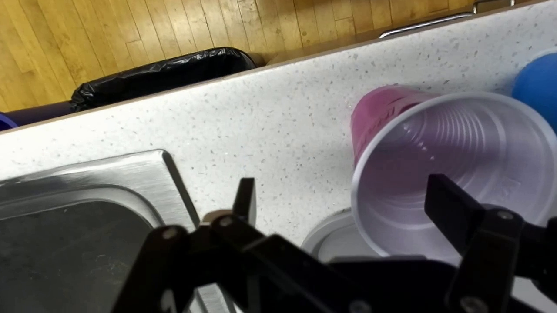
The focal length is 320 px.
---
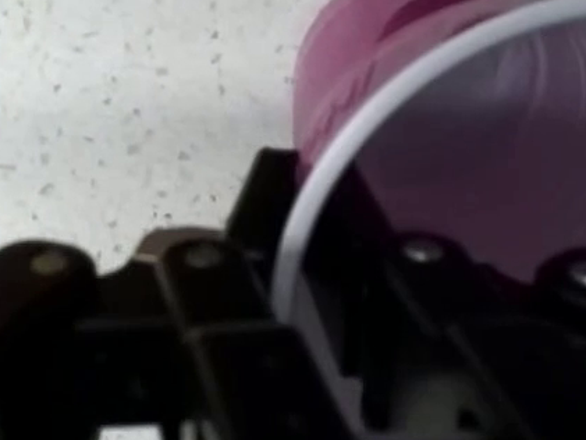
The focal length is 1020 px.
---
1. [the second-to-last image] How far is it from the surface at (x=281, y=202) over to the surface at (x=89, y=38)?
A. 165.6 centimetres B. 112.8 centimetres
B. 112.8 centimetres
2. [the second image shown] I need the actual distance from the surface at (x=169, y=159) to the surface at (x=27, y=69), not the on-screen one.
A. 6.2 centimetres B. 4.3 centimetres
B. 4.3 centimetres
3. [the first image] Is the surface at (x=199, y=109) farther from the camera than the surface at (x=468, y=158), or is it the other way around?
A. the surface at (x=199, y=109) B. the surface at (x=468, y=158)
A. the surface at (x=199, y=109)
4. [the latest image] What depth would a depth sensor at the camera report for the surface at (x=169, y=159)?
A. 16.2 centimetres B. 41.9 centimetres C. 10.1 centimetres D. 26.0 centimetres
D. 26.0 centimetres
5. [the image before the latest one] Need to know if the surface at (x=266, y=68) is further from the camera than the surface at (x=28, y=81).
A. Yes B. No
B. No
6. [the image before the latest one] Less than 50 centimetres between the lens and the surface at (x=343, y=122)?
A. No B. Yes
B. Yes
